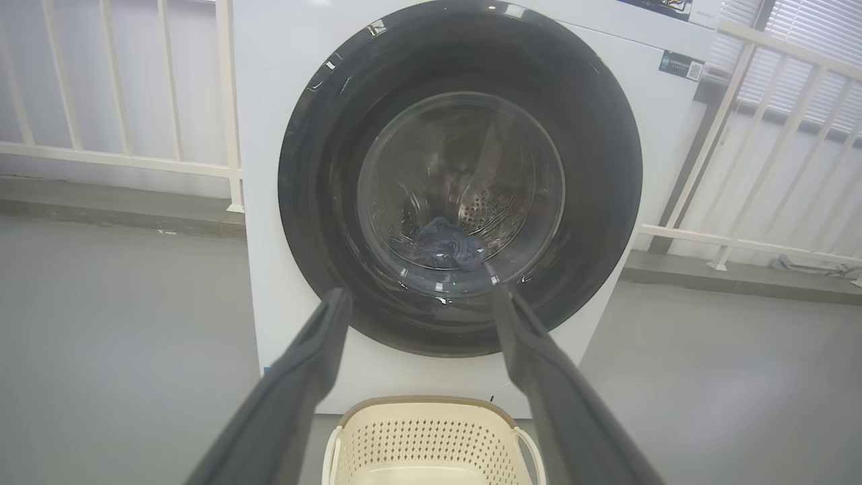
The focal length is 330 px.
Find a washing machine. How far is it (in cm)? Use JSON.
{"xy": [462, 123], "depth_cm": 43.4}
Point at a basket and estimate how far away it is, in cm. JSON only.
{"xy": [429, 440], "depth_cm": 58.7}
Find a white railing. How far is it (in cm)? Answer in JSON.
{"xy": [225, 56], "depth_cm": 101.6}
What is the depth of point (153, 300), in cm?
86.6
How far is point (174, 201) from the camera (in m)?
1.236
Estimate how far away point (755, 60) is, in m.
1.291
